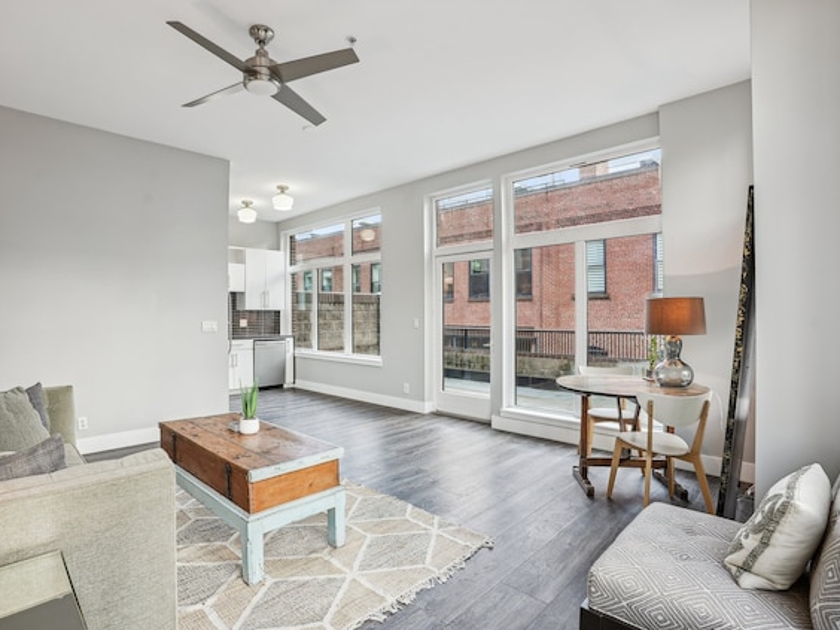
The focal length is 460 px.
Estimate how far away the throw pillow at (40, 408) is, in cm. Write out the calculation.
Opposite edges: (31, 385), (49, 429)
Actual size ≈ 27.9 cm
Size in pixels = √((49 - 31)² + (429 - 385)²) = 48 px
Distance = focal length × actual size / size in pixels = 460 × 27.9 / 48 = 267.4 cm
